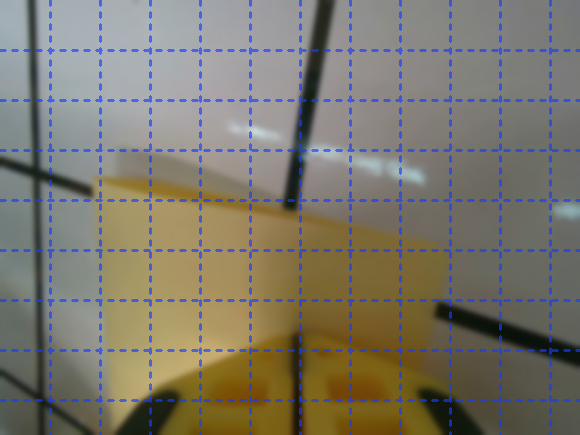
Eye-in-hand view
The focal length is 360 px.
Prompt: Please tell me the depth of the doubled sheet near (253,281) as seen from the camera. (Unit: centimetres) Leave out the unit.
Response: 9.1

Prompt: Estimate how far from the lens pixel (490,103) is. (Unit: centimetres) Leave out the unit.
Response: 6.7

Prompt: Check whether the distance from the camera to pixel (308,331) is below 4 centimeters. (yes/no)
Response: no

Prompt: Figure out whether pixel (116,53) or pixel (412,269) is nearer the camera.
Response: pixel (412,269)

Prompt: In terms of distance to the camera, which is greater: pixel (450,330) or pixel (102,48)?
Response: pixel (102,48)

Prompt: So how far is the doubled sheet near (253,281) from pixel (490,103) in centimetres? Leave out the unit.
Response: 6.4

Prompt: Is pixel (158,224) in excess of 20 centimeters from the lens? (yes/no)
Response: no

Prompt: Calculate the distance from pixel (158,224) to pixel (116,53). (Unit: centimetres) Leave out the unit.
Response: 5.1

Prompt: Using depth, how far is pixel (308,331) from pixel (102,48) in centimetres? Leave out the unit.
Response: 9.9

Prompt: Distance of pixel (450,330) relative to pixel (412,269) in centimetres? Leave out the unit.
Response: 1.5

